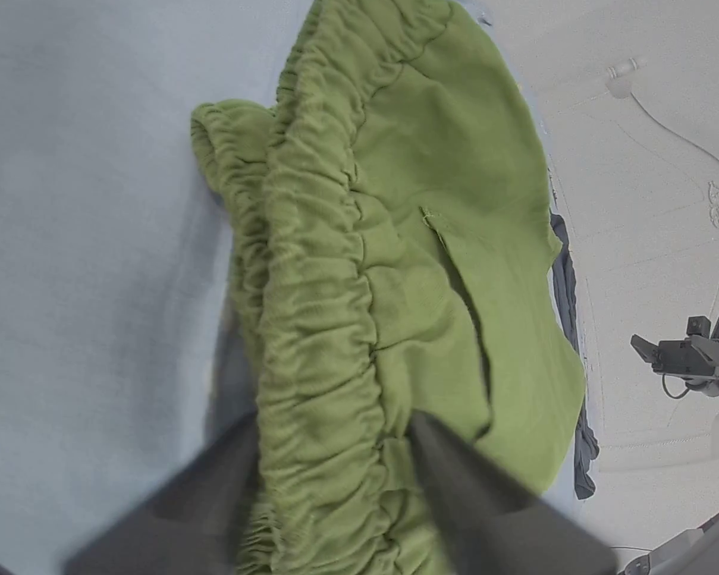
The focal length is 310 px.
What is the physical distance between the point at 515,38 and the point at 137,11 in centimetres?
190.9

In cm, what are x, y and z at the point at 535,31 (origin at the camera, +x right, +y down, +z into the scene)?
(95.7, -130.1, 115.9)

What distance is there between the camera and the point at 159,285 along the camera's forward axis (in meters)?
0.07

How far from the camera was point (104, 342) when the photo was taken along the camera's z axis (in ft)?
0.18

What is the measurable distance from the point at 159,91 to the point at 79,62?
0.03 metres

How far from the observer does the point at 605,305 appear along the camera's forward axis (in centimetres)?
82.9

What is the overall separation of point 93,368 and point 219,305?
3.5 centimetres

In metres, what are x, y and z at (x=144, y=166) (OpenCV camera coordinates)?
(-0.056, -0.031, 0.066)

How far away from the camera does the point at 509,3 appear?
3.402 ft

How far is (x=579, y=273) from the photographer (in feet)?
2.98

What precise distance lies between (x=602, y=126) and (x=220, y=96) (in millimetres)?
1369

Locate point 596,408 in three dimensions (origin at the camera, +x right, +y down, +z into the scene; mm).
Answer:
(719, 380, 784)

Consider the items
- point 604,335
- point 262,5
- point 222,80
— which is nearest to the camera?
point 222,80

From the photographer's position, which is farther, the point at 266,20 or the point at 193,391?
the point at 266,20

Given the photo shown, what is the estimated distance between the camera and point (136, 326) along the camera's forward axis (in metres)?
0.06

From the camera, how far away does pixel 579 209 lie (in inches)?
36.90

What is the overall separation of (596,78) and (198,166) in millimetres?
1559

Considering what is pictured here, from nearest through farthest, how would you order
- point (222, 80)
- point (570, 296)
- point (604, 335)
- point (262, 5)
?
point (222, 80) → point (262, 5) → point (570, 296) → point (604, 335)

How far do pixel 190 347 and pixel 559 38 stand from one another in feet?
6.33

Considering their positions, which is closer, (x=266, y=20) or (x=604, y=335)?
(x=266, y=20)

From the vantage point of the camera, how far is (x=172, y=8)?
0.240 feet

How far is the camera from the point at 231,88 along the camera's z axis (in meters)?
0.09

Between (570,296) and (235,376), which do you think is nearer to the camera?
(235,376)
